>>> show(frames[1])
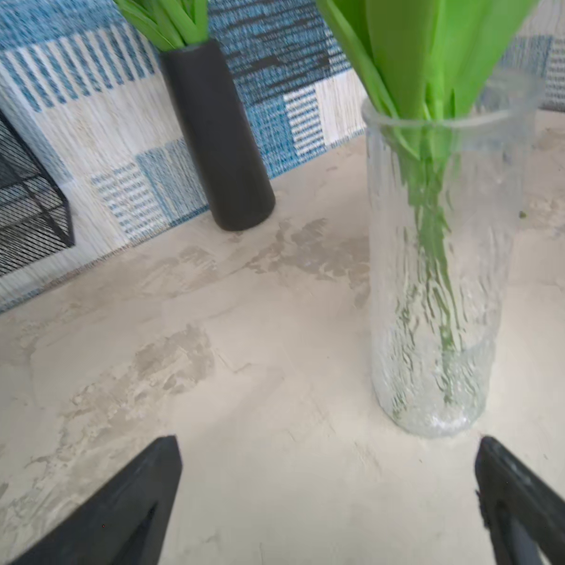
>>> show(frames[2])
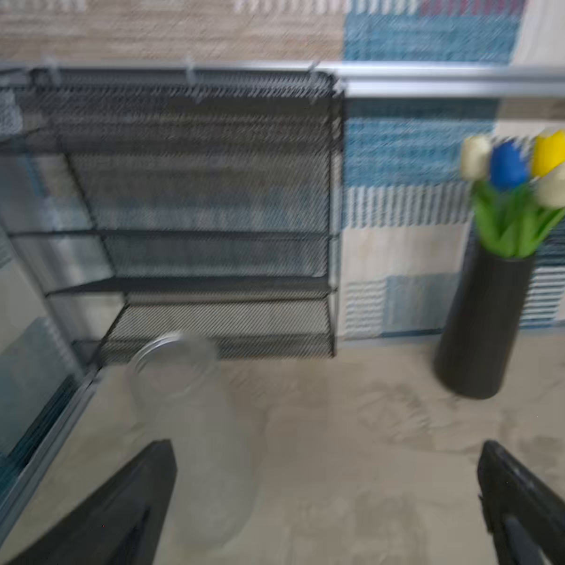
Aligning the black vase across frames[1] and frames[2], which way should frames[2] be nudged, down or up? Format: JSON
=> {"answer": "up"}
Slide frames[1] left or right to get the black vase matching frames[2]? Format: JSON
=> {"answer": "right"}
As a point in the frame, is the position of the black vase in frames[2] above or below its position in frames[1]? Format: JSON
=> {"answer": "below"}
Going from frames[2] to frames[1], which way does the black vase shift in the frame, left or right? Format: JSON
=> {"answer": "left"}
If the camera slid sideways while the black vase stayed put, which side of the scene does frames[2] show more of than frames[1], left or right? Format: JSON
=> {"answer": "left"}
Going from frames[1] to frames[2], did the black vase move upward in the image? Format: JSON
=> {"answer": "no"}
